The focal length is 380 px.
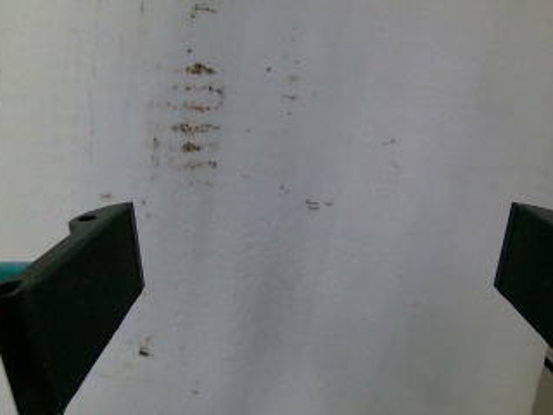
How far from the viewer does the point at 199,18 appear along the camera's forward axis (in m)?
0.21

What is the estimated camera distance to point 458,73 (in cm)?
21.5

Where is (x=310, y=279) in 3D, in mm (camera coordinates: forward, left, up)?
(233, -21, -45)

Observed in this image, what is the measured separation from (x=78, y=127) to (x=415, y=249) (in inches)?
8.56

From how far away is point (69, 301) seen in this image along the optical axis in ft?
0.22

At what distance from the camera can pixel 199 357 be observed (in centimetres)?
24.2

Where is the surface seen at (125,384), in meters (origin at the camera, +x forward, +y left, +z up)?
(0.246, 0.099, -0.116)

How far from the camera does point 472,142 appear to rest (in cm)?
22.0

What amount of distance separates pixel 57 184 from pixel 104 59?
8.0 cm

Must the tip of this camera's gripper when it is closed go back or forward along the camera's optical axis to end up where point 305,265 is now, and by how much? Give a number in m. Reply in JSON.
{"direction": "forward", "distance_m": 0.120}

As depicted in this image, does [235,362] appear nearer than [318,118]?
No

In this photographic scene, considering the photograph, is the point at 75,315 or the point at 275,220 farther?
the point at 275,220

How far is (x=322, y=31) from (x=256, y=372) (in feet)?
0.70

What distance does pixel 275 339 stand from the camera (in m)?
0.24

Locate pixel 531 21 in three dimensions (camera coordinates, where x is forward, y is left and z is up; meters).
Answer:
(0.211, -0.147, 0.107)

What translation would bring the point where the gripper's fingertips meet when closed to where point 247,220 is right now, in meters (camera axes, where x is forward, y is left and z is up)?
(0.117, 0.030, -0.002)

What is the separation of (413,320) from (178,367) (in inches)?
6.05

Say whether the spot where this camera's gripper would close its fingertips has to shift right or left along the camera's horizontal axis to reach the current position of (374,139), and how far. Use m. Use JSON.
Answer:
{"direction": "right", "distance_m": 0.045}

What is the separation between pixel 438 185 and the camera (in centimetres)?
22.4

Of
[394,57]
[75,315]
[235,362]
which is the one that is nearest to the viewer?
[75,315]

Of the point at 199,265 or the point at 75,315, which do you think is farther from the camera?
the point at 199,265

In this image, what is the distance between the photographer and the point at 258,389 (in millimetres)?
243

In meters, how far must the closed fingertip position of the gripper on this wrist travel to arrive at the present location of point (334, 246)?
0.12

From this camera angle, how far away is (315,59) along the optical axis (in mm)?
216

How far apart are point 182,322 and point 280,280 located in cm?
6.9

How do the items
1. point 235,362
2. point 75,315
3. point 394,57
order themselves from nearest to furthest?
1. point 75,315
2. point 394,57
3. point 235,362

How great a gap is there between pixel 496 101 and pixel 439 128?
0.04 m
